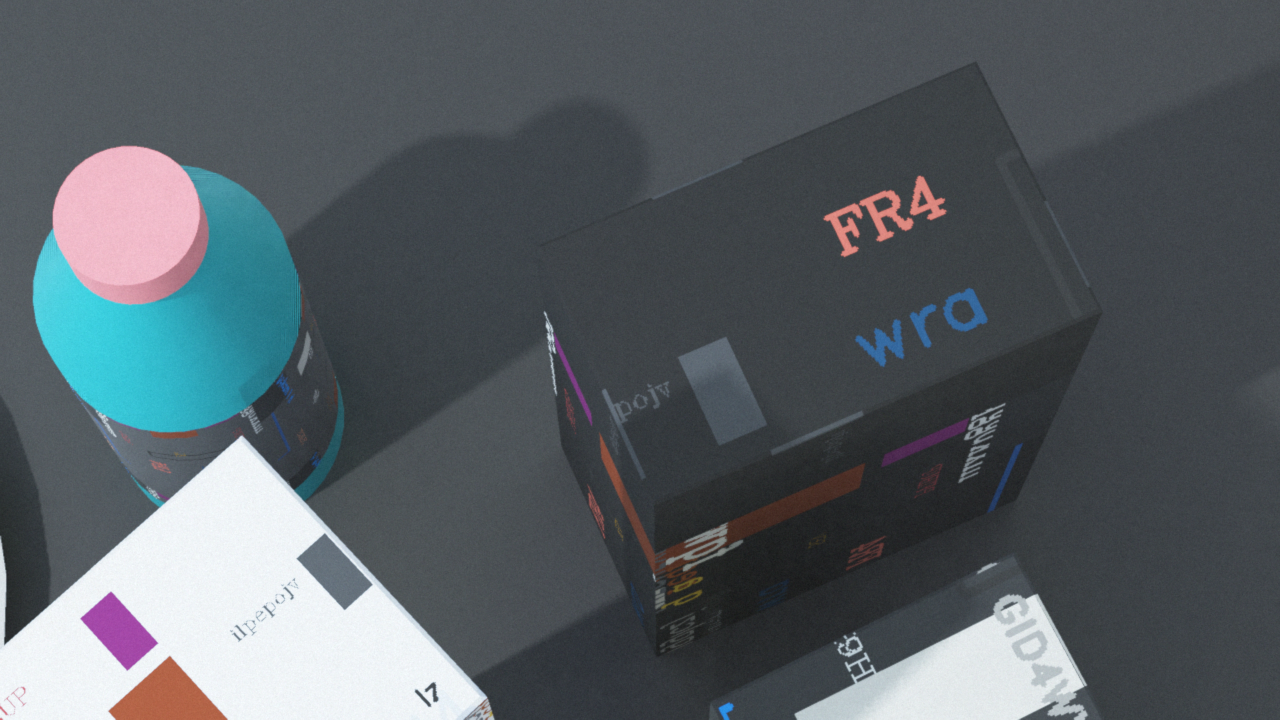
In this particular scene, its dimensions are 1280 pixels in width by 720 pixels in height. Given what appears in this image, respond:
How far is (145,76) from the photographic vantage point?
817mm

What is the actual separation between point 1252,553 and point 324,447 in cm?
23.3

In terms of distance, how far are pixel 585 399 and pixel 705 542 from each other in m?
0.040

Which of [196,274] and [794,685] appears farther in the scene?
[196,274]

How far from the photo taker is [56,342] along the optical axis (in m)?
0.674

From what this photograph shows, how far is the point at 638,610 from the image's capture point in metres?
0.765

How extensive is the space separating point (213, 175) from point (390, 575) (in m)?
0.136

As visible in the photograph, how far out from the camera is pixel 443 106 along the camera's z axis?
81.4 centimetres

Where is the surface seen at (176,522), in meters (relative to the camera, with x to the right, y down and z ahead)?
(-0.074, 0.026, 0.497)

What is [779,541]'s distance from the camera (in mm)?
704

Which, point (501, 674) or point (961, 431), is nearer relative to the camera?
point (961, 431)

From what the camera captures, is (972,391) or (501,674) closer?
(972,391)

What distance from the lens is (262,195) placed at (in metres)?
0.808

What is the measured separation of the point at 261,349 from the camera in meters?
0.676

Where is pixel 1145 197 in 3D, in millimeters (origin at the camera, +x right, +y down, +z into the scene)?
(131, -42, 806)

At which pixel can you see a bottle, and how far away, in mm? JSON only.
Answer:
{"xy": [184, 323], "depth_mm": 657}

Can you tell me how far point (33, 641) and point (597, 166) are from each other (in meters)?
0.342

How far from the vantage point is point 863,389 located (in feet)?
2.043
